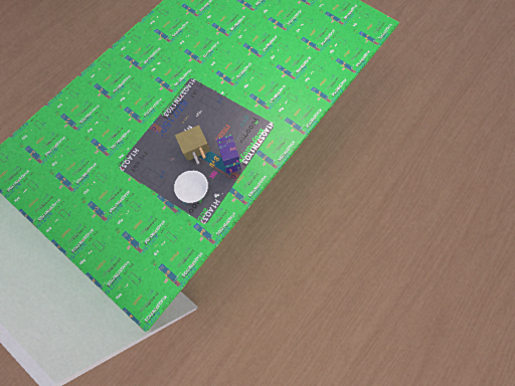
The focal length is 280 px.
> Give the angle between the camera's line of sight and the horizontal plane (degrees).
74°
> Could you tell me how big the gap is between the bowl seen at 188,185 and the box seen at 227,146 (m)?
0.074 meters
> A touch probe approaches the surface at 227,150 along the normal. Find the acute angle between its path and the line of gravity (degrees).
0°
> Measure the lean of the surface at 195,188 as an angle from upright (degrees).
88°
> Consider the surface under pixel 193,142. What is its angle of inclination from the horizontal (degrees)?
1°
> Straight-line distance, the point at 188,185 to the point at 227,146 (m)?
0.215 meters
